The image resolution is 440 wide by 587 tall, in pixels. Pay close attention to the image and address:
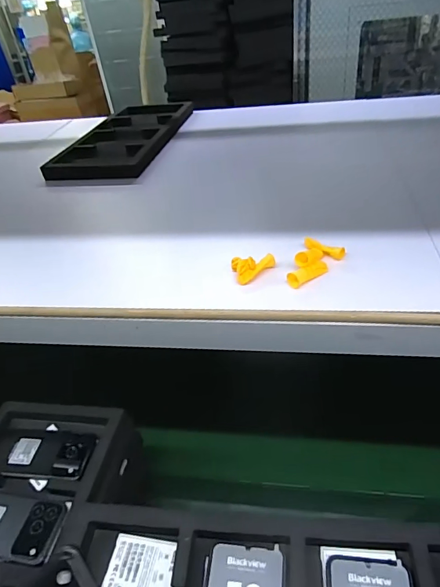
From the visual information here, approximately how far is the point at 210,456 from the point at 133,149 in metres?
0.718

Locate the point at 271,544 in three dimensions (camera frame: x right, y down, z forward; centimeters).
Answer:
(5.3, 25.5, 41.0)

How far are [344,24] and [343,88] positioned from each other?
0.256 m

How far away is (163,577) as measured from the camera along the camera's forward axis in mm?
418

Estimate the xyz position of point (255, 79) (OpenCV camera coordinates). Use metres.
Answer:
(0.191, -1.120, 2.079)

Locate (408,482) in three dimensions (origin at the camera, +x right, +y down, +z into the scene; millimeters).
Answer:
(364, 364, 765)

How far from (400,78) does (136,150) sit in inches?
67.63

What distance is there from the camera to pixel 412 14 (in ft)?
5.907

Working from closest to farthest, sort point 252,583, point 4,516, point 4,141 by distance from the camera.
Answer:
point 252,583 → point 4,516 → point 4,141

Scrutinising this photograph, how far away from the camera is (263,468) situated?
86.5 cm

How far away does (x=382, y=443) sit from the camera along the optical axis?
802 millimetres

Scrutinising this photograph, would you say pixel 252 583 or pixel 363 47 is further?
pixel 363 47

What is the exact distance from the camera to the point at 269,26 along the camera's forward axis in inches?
75.22

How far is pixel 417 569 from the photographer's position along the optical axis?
14.64 inches

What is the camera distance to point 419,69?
6.508 feet

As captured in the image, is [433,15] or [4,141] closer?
[4,141]

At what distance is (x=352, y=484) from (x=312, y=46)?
1835 mm

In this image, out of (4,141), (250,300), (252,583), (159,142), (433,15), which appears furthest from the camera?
(433,15)

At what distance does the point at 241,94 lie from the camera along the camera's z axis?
212.4cm

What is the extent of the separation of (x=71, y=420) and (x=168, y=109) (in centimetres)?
90.6

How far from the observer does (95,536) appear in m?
0.458

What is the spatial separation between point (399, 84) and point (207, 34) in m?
1.007
